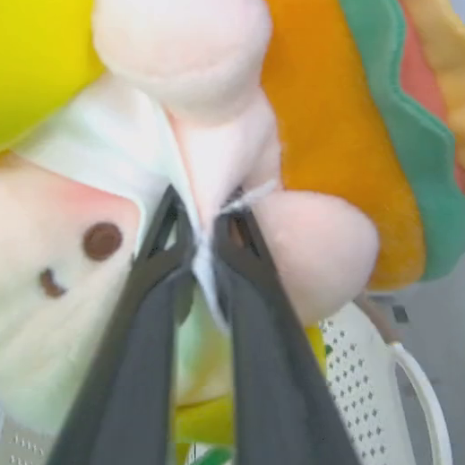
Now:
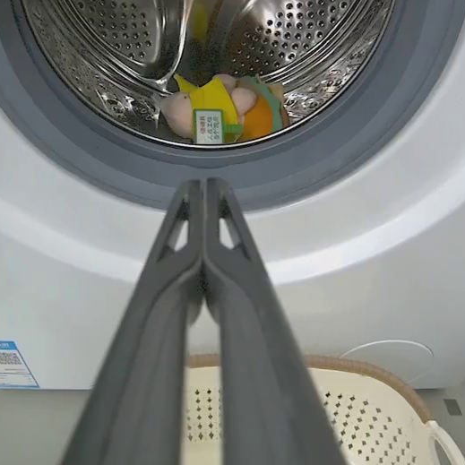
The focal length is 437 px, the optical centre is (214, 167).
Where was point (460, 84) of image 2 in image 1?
out of view
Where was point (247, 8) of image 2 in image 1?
out of view
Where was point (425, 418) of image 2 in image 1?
[388, 339]
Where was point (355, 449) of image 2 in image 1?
hidden
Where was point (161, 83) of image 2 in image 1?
out of view
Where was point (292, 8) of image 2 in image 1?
out of view
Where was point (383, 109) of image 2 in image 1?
out of view
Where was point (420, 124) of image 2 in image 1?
out of view
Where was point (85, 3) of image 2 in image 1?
out of view
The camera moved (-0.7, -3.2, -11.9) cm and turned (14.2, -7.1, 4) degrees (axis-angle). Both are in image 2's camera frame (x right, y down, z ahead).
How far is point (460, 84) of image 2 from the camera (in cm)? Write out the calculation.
Match in image 1: out of view, so can't triangulate
Depth ≈ 31.3 cm
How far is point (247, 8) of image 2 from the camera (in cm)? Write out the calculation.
Match in image 1: out of view, so can't triangulate
Depth ≈ 65.9 cm
